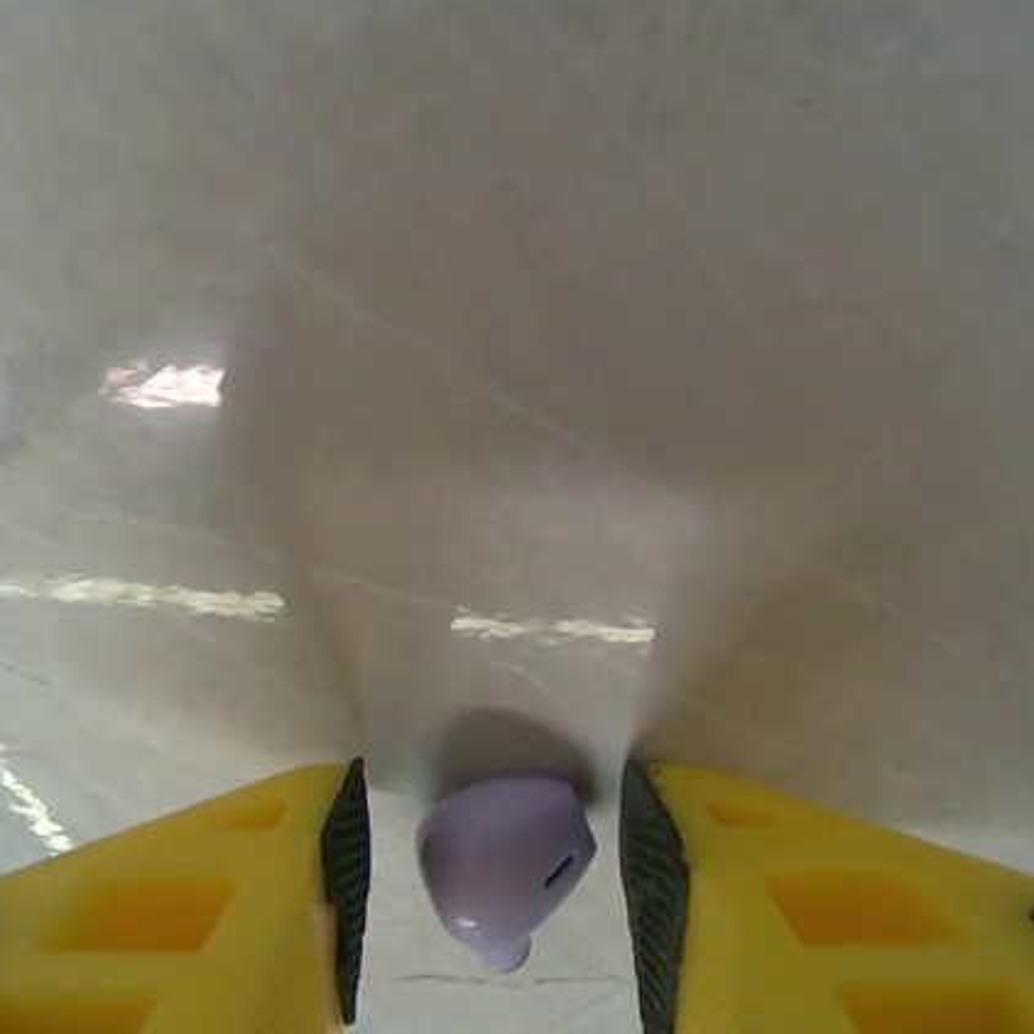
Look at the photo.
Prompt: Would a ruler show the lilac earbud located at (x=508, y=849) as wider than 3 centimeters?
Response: no

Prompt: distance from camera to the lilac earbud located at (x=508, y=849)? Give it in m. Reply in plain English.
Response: The lilac earbud located at (x=508, y=849) sits 0.086 meters from the camera.

